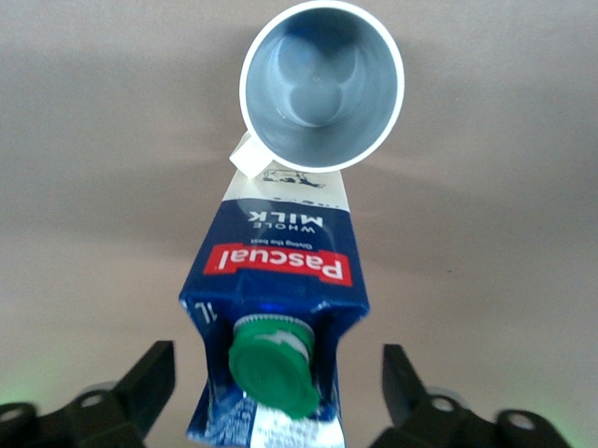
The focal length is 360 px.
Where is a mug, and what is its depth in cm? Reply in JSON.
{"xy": [322, 84], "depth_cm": 26.4}
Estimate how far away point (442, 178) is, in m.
0.301
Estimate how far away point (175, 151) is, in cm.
29.3
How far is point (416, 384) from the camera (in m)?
0.118
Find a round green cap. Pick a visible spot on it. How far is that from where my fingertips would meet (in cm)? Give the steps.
Where the fingertips would meet: pixel (279, 364), depth ≈ 16.4 cm
Round green cap: pixel (271, 352), depth ≈ 12.0 cm
Forward = object depth − fingertip depth = 12.0 − 16.4 = -4.4 cm
Right of the fingertips ≈ 0.0 cm
Down from the fingertips ≈ -2.1 cm
Straight-line distance = √(forward² + right² + down²) = √((-4.4)² + 0.0² + (-2.1)²) = 4.9 cm
